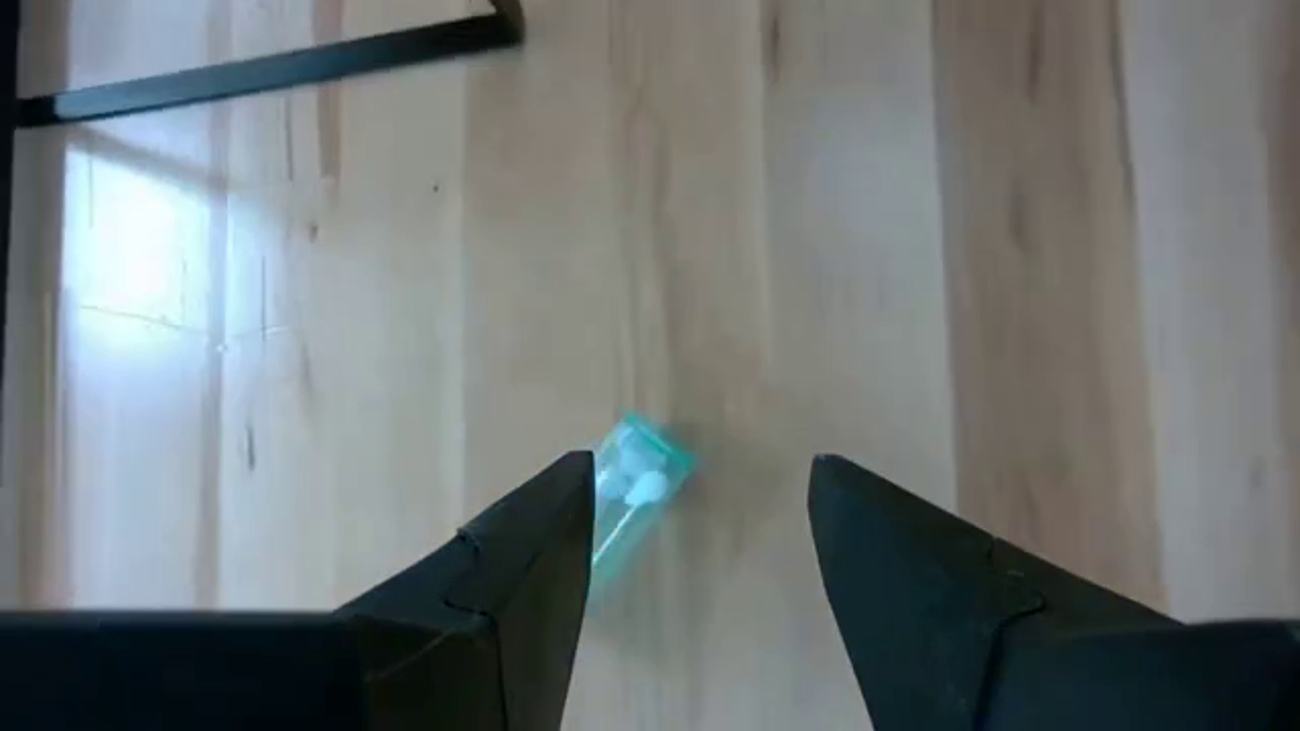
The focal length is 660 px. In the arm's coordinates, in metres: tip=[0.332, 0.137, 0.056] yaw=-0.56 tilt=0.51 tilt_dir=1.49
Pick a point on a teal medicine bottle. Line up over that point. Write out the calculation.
Teal medicine bottle: pixel (640, 472)
Spot straight below the gripper: (756, 468)
Gap right in the image ≈ -0.029 m
Gap up in the image ≈ -0.001 m
Image right, in the arm's axes = (cos(yaw), sin(yaw)) = (cos(-0.56), sin(-0.56)) = (0.847, -0.531)
Image up, in the arm's axes = (-sin(yaw), cos(yaw)) = (0.531, 0.847)
Move = gap right × image right + gap up × image up = -0.029 × (0.847, -0.531) + (-0.001) × (0.531, 0.847) = (-0.025, 0.015) m
Goal = tip + move = (0.332, 0.137) + (-0.025, 0.015) = (0.307, 0.152) m
Distance to move = √((-0.025)² + 0.015²) = 0.029 m
Already lined up (within 0.02 m)? 0.029 ≥ 0.02, so no
